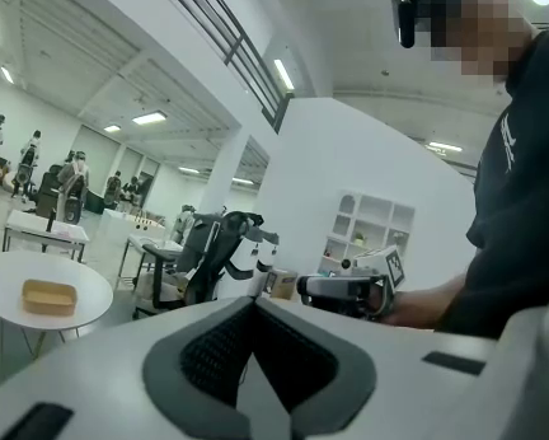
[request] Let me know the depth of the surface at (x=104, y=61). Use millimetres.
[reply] 1563 millimetres
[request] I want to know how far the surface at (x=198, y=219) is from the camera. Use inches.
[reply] 71.2 inches
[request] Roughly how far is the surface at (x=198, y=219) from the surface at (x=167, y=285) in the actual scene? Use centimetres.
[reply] 82.5 centimetres
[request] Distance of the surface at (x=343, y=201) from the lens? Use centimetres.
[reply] 250.1 centimetres
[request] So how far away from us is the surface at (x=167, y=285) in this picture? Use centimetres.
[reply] 111.7 centimetres
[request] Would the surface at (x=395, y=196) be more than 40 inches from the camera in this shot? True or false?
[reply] True
